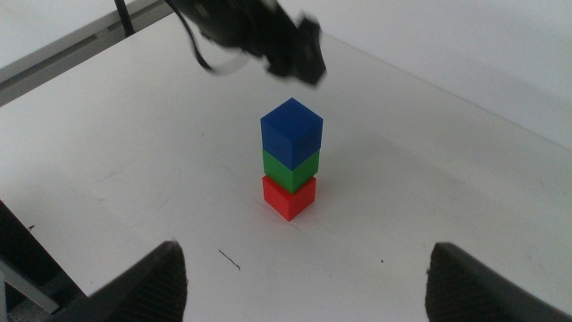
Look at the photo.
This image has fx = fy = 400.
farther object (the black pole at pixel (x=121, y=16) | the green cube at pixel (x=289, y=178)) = the black pole
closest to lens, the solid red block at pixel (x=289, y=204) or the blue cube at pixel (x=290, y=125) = the blue cube
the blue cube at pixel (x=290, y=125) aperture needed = 7.0 cm
